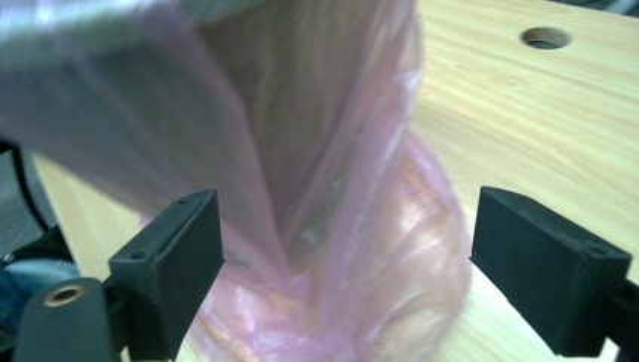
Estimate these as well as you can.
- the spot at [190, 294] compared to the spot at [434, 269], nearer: the spot at [190, 294]
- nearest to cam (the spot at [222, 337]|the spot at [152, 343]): the spot at [152, 343]
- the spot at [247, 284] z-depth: 23.8 centimeters
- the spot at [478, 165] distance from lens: 27.6 centimeters
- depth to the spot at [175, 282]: 7.0 centimeters
